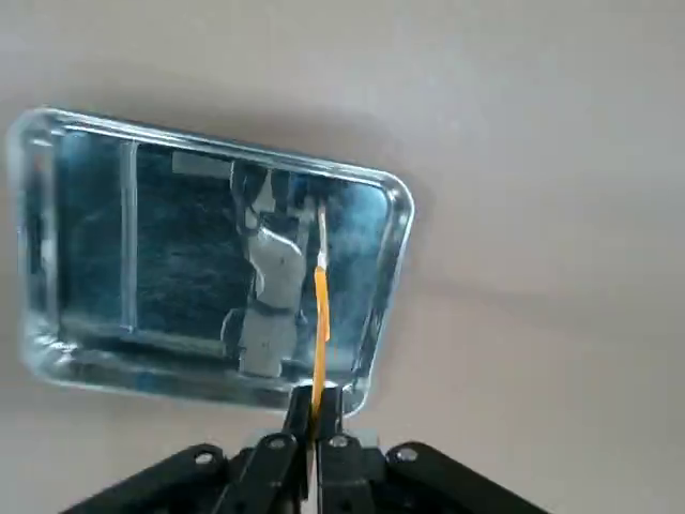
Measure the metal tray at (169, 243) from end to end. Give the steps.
Real span ≈ 26.3 cm
Endpoints: (19, 238), (389, 306)
Span in pixels = √((389 - 19)² + (306 - 238)²) = 376 px
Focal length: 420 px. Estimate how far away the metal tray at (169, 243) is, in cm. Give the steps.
Depth = focal length · real span / span in pixels = 420 · 26.3 / 376 = 29.4 cm
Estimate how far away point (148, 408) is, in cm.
35.4
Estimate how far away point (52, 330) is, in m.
0.319
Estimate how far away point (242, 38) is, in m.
0.267
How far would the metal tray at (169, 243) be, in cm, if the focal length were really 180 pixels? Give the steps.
Depth = focal length · real span / span in pixels = 180 · 26.3 / 376 = 12.6 cm
